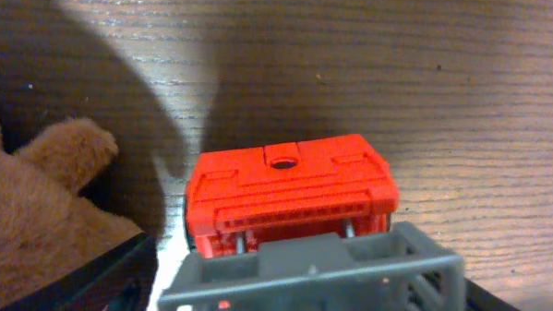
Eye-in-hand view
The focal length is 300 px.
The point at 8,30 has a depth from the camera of four inches.
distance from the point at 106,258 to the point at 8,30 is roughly three inches
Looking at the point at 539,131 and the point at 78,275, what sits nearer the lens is the point at 78,275.
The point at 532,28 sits four inches from the camera.
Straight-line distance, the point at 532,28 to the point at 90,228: six inches.
